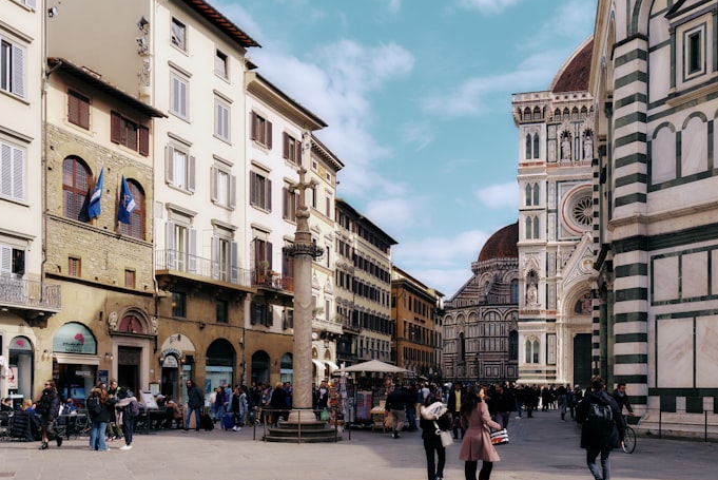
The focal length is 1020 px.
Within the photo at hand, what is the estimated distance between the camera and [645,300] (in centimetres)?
2721

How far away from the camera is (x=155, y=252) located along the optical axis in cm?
3931

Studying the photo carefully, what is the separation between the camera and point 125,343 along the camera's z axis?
37.3 meters

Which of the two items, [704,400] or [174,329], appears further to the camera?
[174,329]

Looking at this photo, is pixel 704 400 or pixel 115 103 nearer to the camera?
pixel 704 400

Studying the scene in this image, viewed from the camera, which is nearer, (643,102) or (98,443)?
(98,443)

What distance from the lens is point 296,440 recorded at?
26.1m

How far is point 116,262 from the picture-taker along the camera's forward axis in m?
36.7

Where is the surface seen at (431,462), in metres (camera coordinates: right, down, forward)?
(1.07, 3.26, 15.09)

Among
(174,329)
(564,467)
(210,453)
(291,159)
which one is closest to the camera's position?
(564,467)

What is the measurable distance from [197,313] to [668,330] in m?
21.6

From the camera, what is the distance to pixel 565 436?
30.6m

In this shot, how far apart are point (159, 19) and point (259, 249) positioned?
41.2 ft

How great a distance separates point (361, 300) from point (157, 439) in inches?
1947

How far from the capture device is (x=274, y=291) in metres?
48.2

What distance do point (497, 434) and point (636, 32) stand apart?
54.6 ft

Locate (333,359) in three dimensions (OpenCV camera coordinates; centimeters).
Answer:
(-157, 745, 6443)

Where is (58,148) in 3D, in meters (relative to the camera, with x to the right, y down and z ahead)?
(-9.87, -3.02, 33.88)

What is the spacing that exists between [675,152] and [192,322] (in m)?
22.1

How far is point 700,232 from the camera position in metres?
25.4

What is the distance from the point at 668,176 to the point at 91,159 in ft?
64.3

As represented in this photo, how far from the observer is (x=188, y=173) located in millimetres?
42026

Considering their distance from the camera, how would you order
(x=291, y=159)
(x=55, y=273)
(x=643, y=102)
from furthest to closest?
(x=291, y=159), (x=55, y=273), (x=643, y=102)
